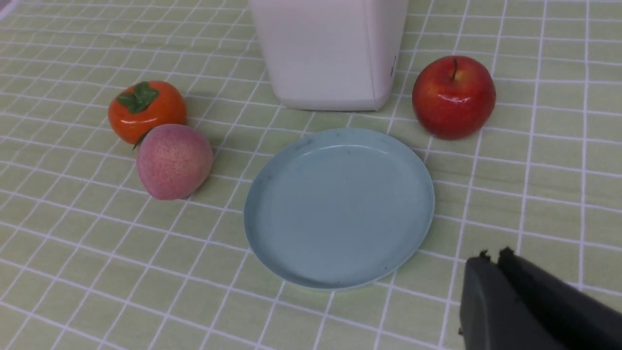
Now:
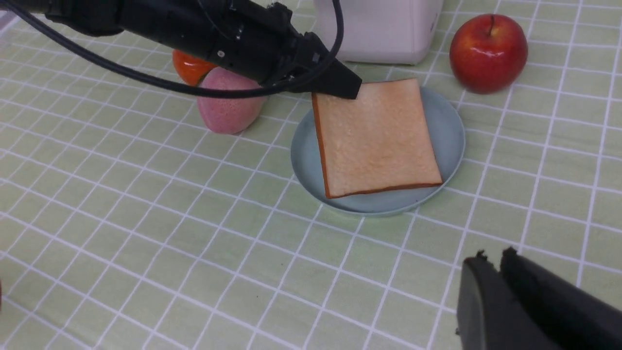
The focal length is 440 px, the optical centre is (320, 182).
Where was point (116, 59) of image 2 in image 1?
[47, 116]
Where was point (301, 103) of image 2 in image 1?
[256, 158]
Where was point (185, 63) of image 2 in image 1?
[123, 121]
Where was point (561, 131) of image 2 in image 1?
[539, 178]
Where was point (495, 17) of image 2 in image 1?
[458, 60]
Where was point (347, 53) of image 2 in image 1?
[302, 101]
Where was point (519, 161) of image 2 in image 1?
[498, 215]
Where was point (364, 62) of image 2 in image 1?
[321, 110]
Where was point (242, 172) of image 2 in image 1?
[192, 244]
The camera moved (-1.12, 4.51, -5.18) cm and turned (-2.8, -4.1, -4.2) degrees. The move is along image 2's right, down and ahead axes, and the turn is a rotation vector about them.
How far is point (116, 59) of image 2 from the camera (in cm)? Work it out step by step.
Same point in image 1: (47, 116)
Lens distortion: small
Corrected for the turn = (47, 116) rotated by (2.8, 4.1, 4.2) degrees = (93, 79)
Parallax in x = 93 - 116 = -23 px
Pixels from centre = 93 - 320 = -227 px
Depth = (focal length * move right - pixels from centre * move ahead) / parallax = (440 * (-1.12) - (-227) * (-5.18)) / (-23) = (-492.8 - 1175.86) / (-23) = -1668.66 / (-23) = 72.6 cm
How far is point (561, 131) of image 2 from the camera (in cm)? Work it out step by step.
Same point in image 1: (539, 178)
Lens distortion: small
Corrected for the turn = (539, 178) rotated by (2.8, 4.1, 4.2) degrees = (580, 174)
Parallax in y = 174 - 131 = 43 px
Pixels from centre = 174 - 182 = -8 px
Depth = (focal length * move down - pixels from centre * move ahead) / parallax = (440 * 4.51 - (-8) * (-5.18)) / 43 = (1984.4 - 41.44) / 43 = 1942.96 / 43 = 45.2 cm
